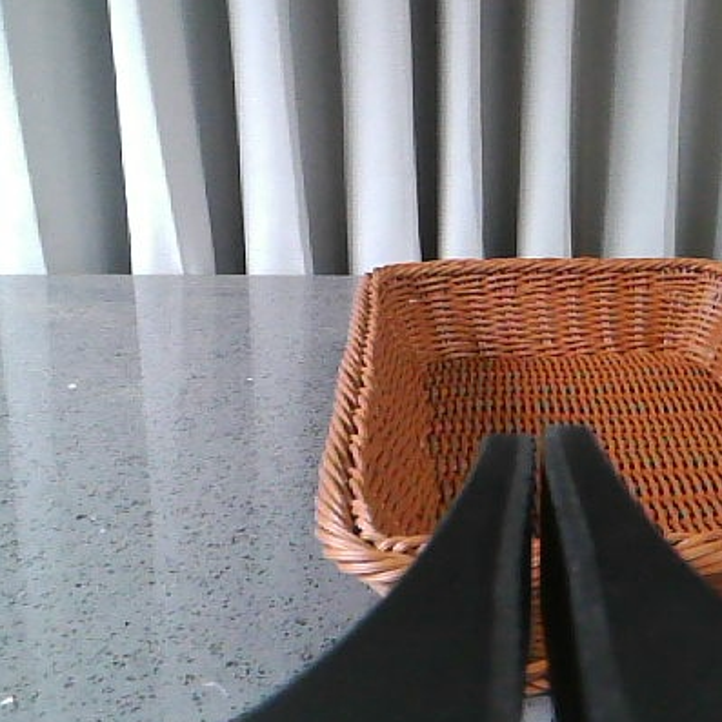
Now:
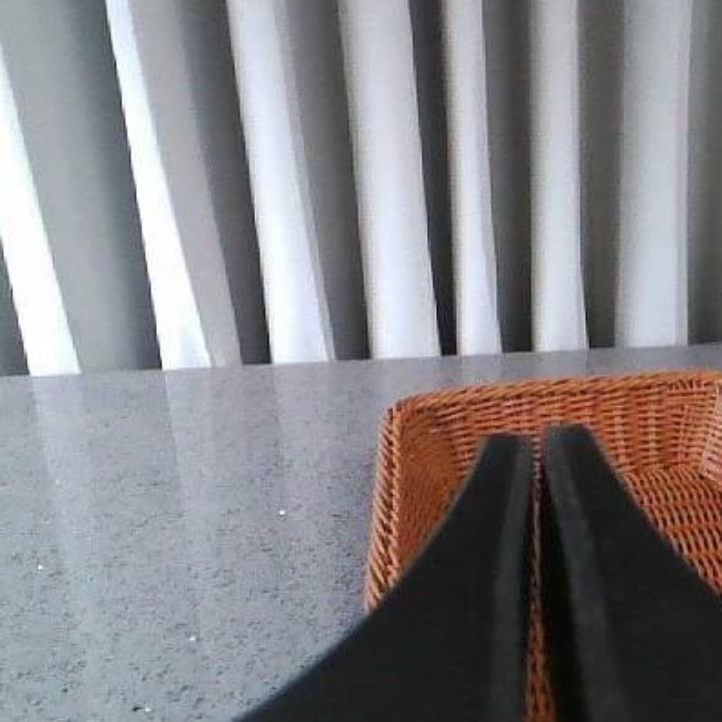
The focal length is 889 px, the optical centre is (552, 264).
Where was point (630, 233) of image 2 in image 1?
[620, 155]
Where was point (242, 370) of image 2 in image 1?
[215, 277]
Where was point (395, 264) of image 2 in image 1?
[379, 176]
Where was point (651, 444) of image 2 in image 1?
[638, 328]
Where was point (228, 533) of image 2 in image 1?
[191, 392]
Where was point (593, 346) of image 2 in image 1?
hidden
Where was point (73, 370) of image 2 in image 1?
[39, 269]
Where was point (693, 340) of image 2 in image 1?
hidden
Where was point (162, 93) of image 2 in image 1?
out of view
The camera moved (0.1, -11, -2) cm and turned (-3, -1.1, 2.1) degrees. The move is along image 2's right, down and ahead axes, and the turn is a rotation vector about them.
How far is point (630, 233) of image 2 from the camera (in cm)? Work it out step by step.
Same point in image 1: (620, 155)
Lens distortion: small
Without the rotation = (620, 155) rotated by (3, 1.1, -2.1) degrees = (633, 104)
Disparity in y = 104 - 233 = -129 px
Pixels from centre = 104 - 264 = -160 px
Depth = (focal length * move down - pixels from centre * move ahead) / disparity = (889 * (-11) - (-160) * (-2)) / (-129) = (-9779 - 320) / (-129) = -10099 / (-129) = 78.3 cm
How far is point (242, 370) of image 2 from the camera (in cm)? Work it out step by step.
Same point in image 1: (215, 277)
Lens distortion: small
Without the rotation = (215, 277) rotated by (3, 1.1, -2.1) degrees = (234, 242)
Disparity in y = 242 - 370 = -128 px
Pixels from centre = 242 - 264 = -22 px
Depth = (focal length * move down - pixels from centre * move ahead) / disparity = (889 * (-11) - (-22) * (-2)) / (-128) = (-9779 - 44) / (-128) = -9823 / (-128) = 76.7 cm
